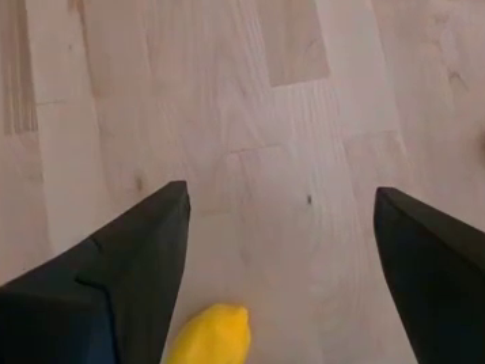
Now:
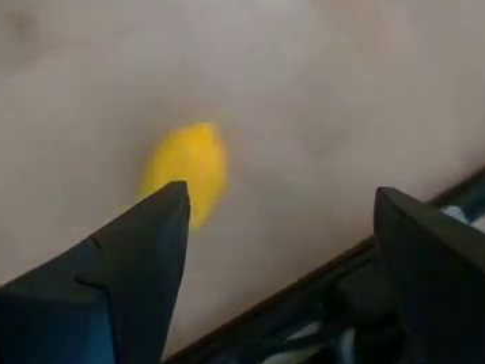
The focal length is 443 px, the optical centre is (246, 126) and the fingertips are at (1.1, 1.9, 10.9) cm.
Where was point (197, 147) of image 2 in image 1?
[226, 334]
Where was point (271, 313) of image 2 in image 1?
out of view
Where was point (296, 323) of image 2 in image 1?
out of view
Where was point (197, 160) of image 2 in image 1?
[221, 348]
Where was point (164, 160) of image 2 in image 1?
[193, 344]
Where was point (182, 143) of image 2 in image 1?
[213, 327]
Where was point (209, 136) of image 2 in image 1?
[238, 328]
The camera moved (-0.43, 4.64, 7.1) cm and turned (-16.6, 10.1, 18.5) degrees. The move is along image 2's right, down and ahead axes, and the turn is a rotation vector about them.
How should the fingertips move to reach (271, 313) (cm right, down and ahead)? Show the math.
Same point in image 1: out of view, so can't triangulate
Depth by eye ≈ 28.1 cm
Right of the camera = (x - centre x) * depth / focal length = (271 - 246) * 28.1 / 443 = 1.6 cm
Down from the camera = (y - centre y) * depth / focal length = (313 - 126) * 28.1 / 443 = 11.9 cm
From the fingertips = (right, down, depth) - fingertips = (1.6, 11.9, 28.1) - (1.1, 1.9, 10.9) = (0.5, 10.0, 17.2) cm
Between the fingers? no
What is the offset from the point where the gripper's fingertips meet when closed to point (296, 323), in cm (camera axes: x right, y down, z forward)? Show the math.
Same point in image 1: out of view, so can't triangulate
Depth by eye ≈ 27.9 cm
Right of the camera ≈ 3.2 cm
Down from the camera ≈ 12.6 cm
From the fingertips = (right, down, depth) - fingertips = (3.2, 12.6, 27.9) - (1.1, 1.9, 10.9) = (2.1, 10.7, 17.0) cm
Between the fingers? no
